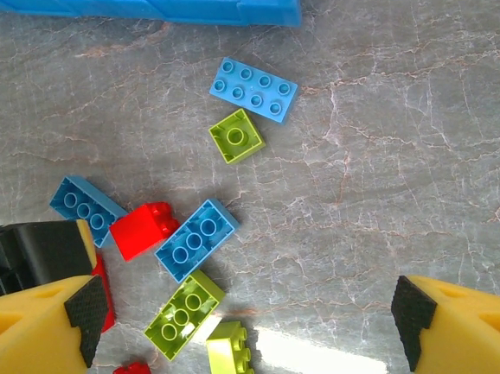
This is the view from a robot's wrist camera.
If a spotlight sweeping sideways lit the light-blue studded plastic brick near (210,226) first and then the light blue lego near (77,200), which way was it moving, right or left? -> left
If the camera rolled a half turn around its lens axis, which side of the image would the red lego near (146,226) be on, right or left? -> right
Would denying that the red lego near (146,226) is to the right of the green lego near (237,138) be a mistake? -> no
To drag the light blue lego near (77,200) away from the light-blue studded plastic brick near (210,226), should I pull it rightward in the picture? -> no
